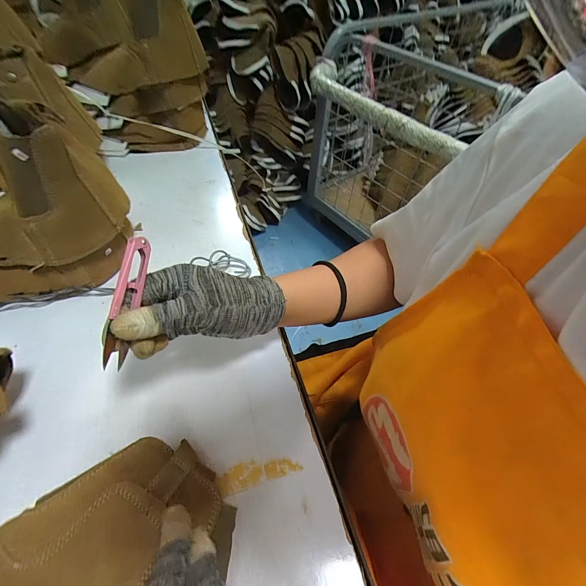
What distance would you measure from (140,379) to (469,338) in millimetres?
297

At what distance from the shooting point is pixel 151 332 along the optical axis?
0.760ft

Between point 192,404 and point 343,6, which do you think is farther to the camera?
point 343,6

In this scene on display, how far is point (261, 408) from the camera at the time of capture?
300mm

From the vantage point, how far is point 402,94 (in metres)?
1.632

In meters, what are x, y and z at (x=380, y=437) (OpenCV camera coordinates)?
(0.077, 0.128, 0.270)

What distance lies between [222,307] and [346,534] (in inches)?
8.11

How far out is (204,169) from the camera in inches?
22.01

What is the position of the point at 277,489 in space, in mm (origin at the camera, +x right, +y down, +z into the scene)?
(-13, 167, 259)

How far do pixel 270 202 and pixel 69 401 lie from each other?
1.532 meters

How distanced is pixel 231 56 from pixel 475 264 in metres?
1.771

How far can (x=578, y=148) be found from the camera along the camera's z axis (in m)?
0.161

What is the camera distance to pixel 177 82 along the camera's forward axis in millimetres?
541

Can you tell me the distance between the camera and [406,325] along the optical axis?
265 millimetres

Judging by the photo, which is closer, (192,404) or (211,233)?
(192,404)

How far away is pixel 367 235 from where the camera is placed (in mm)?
1459

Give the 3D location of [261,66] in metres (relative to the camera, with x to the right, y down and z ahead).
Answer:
(-0.151, -1.082, 1.460)

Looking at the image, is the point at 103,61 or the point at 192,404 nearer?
the point at 192,404

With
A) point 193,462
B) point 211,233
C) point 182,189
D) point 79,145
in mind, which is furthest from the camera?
point 182,189

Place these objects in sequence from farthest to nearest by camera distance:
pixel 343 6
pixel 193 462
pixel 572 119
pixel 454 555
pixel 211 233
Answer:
pixel 343 6 > pixel 211 233 > pixel 193 462 > pixel 454 555 > pixel 572 119

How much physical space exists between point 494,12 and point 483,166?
8.917 feet

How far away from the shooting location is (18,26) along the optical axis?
1.590 ft

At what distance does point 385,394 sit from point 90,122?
574 mm
